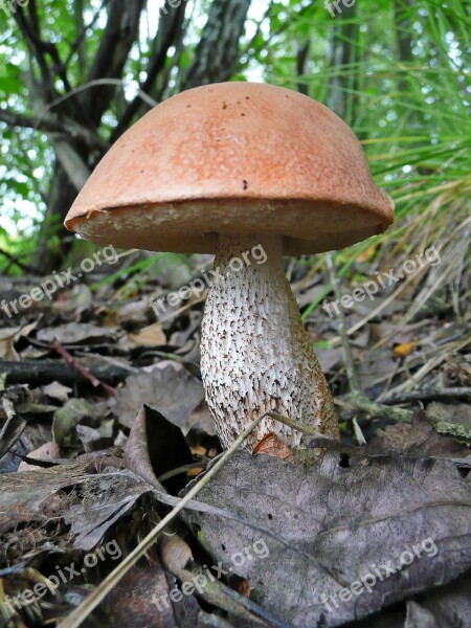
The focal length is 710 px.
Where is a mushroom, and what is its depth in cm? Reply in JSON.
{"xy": [231, 215], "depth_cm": 21.1}
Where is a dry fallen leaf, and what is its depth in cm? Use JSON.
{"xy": [149, 336], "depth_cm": 38.5}
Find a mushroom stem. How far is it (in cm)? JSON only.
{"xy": [260, 350], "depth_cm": 24.6}
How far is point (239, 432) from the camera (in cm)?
24.8
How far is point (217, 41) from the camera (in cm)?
47.2
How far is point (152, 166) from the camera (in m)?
0.21
